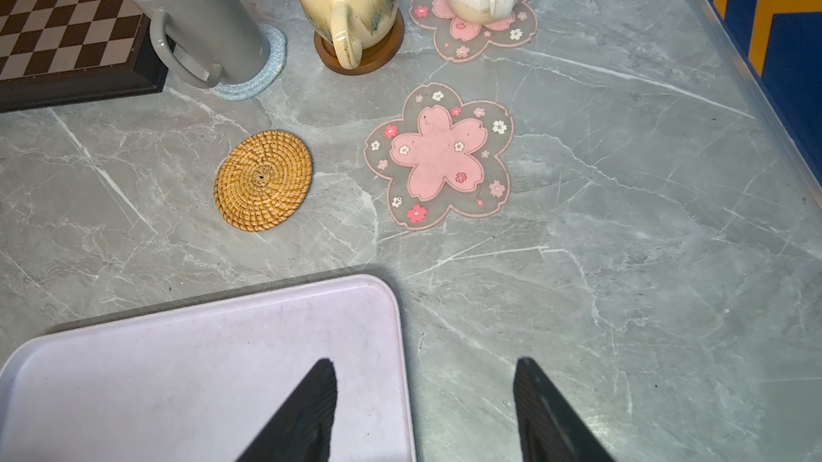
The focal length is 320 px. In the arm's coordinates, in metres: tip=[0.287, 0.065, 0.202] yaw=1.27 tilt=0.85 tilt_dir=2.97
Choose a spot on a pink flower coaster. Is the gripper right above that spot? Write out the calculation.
Pink flower coaster: at (436, 149)
Going straight down, the gripper lands at: (459, 346)
Gap right in the picture ≈ -0.019 m
Gap up in the picture ≈ 0.172 m
Picture right, in the arm's axes = (cos(yaw), sin(yaw)) = (cos(1.27), sin(1.27)) = (0.296, 0.955)
Picture up, in the arm's axes = (-sin(yaw), cos(yaw)) = (-0.955, 0.296)
Move = gap right × picture right + gap up × picture up = -0.019 × (0.296, 0.955) + 0.172 × (-0.955, 0.296) = (-0.170, 0.033) m
Goal = tip + move = (0.287, 0.065) + (-0.170, 0.033) = (0.117, 0.098) m
Length of the move = √((-0.170)² + 0.033²) = 0.173 m
Lined up (within 0.02 m)? 0.173 ≥ 0.02, so no
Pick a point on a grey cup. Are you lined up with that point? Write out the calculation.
Grey cup: at (180, 12)
Going straight down, the gripper lands at: (459, 346)
Gap right in the picture ≈ -0.243 m
Gap up in the picture ≈ 0.264 m
Picture right, in the arm's axes = (cos(yaw), sin(yaw)) = (cos(1.27), sin(1.27)) = (0.296, 0.955)
Picture up, in the arm's axes = (-sin(yaw), cos(yaw)) = (-0.955, 0.296)
Move = gap right × picture right + gap up × picture up = -0.243 × (0.296, 0.955) + 0.264 × (-0.955, 0.296) = (-0.324, -0.154) m
Goal = tip + move = (0.287, 0.065) + (-0.324, -0.154) = (-0.037, -0.089) m
Length of the move = √((-0.324)² + (-0.154)²) = 0.359 m
Lined up (within 0.02 m)? 0.359 ≥ 0.02, so no
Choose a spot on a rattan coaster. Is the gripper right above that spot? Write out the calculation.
Rattan coaster: at (267, 170)
Going straight down, the gripper lands at: (459, 346)
Gap right in the picture ≈ -0.200 m
Gap up in the picture ≈ 0.158 m
Picture right, in the arm's axes = (cos(yaw), sin(yaw)) = (cos(1.27), sin(1.27)) = (0.296, 0.955)
Picture up, in the arm's axes = (-sin(yaw), cos(yaw)) = (-0.955, 0.296)
Move = gap right × picture right + gap up × picture up = -0.200 × (0.296, 0.955) + 0.158 × (-0.955, 0.296) = (-0.210, -0.144) m
Goal = tip + move = (0.287, 0.065) + (-0.210, -0.144) = (0.077, -0.079) m
Length of the move = √((-0.210)² + (-0.144)²) = 0.255 m
Lined up (within 0.02 m)? 0.255 ≥ 0.02, so no
